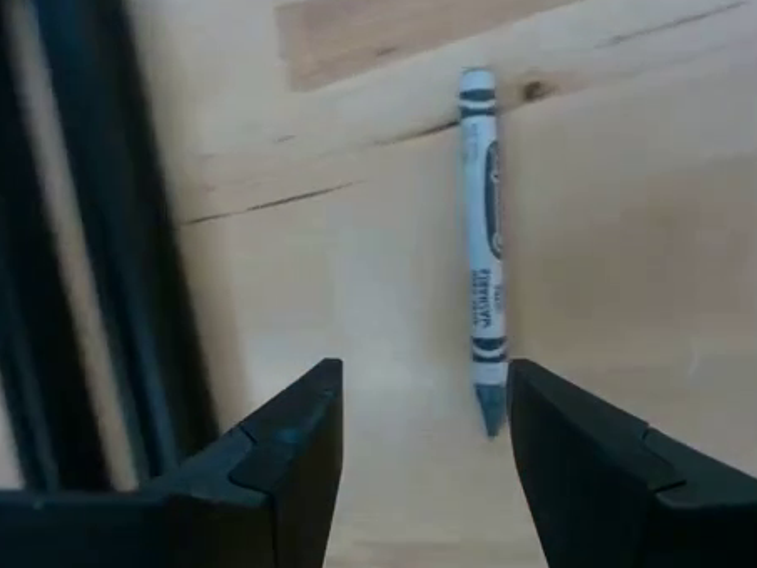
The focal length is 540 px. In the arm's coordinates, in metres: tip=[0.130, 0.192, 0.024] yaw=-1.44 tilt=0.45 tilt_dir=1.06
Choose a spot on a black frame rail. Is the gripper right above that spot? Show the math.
Black frame rail: pixel (97, 239)
Going straight down, the gripper lands at: (466, 359)
Gap right in the picture ≈ -0.114 m
Gap up in the picture ≈ 0.032 m
Picture right, in the arm's axes = (cos(yaw), sin(yaw)) = (cos(-1.44), sin(-1.44)) = (0.130, -0.991)
Picture up, in the arm's axes = (-sin(yaw), cos(yaw)) = (0.991, 0.130)
Move = gap right × picture right + gap up × picture up = -0.114 × (0.130, -0.991) + 0.032 × (0.991, 0.130) = (0.017, 0.117) m
New position = tip + move = (0.130, 0.192) + (0.017, 0.117) = (0.147, 0.309) m
Length of the move = √(0.017² + 0.117²) = 0.118 m
Lined up (within 0.02 m)? 0.118 ≥ 0.02, so no
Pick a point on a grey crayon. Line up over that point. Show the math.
Grey crayon: pixel (482, 239)
Going straight down, the gripper lands at: (466, 359)
Gap right in the picture ≈ 0.004 m
Gap up in the picture ≈ 0.031 m
Picture right, in the arm's axes = (cos(yaw), sin(yaw)) = (cos(-1.44), sin(-1.44)) = (0.130, -0.991)
Picture up, in the arm's axes = (-sin(yaw), cos(yaw)) = (0.991, 0.130)
Move = gap right × picture right + gap up × picture up = 0.004 × (0.130, -0.991) + 0.031 × (0.991, 0.130) = (0.031, 0.000) m
New position = tip + move = (0.130, 0.192) + (0.031, 0.000) = (0.161, 0.192) m
Length of the move = √(0.031² + 0.000²) = 0.031 m
Already lined up (within 0.02 m)? 0.031 ≥ 0.02, so no
